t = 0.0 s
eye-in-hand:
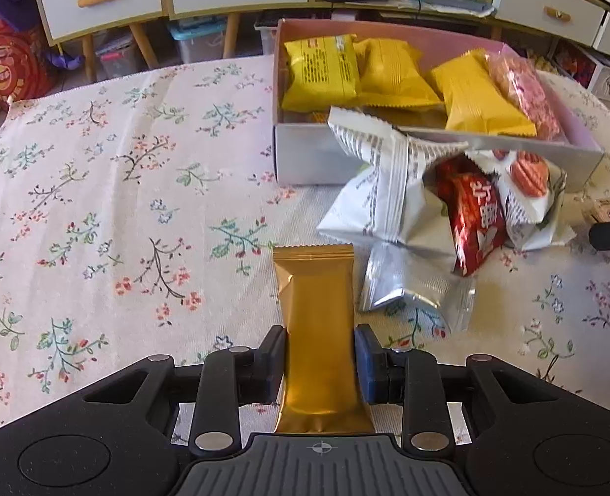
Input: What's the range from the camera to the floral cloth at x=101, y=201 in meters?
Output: about 0.234m
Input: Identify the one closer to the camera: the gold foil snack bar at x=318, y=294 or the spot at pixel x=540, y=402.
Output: the spot at pixel x=540, y=402
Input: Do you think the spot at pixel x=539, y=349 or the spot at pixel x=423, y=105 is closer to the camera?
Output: the spot at pixel x=539, y=349
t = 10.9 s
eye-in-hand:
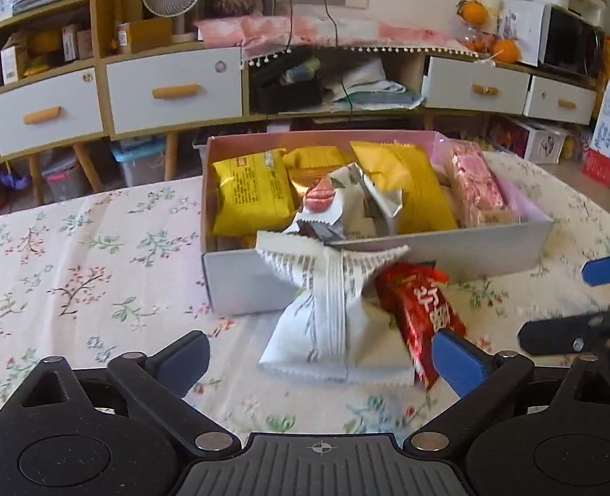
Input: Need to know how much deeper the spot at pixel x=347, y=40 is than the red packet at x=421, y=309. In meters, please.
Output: about 0.730m
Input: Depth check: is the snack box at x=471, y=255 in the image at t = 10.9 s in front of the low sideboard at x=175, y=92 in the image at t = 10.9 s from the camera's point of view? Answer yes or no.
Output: yes
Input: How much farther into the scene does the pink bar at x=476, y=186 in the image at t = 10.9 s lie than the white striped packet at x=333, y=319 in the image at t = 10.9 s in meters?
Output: about 0.119m
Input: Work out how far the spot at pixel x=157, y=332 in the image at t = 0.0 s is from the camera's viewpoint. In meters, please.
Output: about 0.180m
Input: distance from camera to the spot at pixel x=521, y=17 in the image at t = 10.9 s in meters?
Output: about 1.030m
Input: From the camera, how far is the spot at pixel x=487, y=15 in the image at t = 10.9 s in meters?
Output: about 1.096m
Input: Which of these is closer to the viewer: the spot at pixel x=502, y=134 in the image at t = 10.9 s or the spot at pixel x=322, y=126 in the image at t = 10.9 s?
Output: the spot at pixel x=322, y=126 in the image at t = 10.9 s
